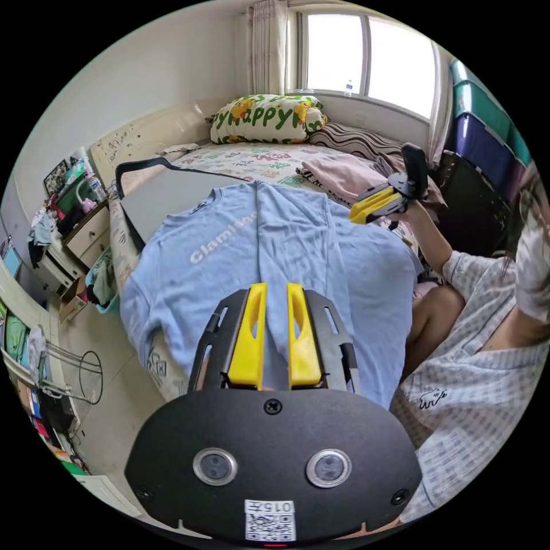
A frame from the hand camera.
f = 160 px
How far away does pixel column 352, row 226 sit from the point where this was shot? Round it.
The distance between the lens and pixel column 352, row 226 is 40 cm.
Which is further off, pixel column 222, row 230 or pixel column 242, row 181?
Seen from the camera, of pixel column 222, row 230 and pixel column 242, row 181 the further one is pixel column 242, row 181.
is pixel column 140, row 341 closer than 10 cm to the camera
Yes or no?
no
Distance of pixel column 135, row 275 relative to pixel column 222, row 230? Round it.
The Euclidean distance from pixel column 222, row 230 to pixel column 135, row 275 measures 26 cm.
